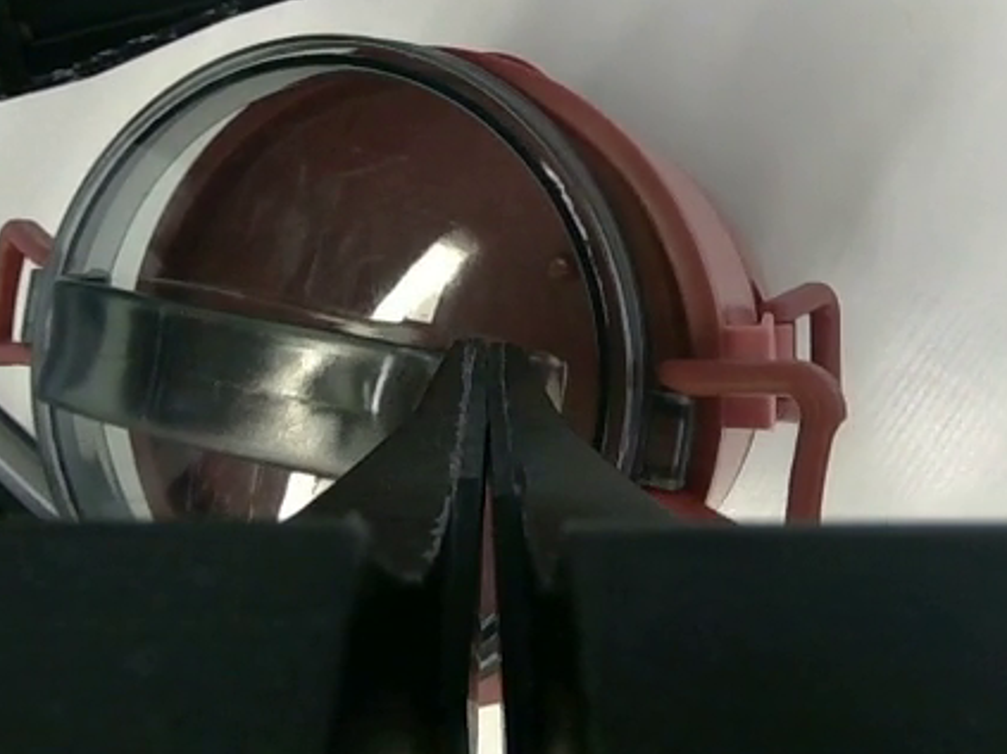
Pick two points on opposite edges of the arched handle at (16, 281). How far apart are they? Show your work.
True size ≈ 3.6 cm
Endpoints: (0, 366), (28, 221)
Apparent size = √((28 - 0)² + (366 - 221)²) = 148 px
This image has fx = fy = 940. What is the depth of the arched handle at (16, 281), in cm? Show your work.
Distance = focal length · true size / apparent size = 940 · 3.6 / 148 = 22.9 cm
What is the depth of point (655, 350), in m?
0.17
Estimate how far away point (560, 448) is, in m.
0.10
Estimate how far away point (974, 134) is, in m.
0.32
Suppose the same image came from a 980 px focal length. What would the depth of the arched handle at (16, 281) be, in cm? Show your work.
Distance = focal length · true size / apparent size = 980 · 3.6 / 148 = 23.8 cm
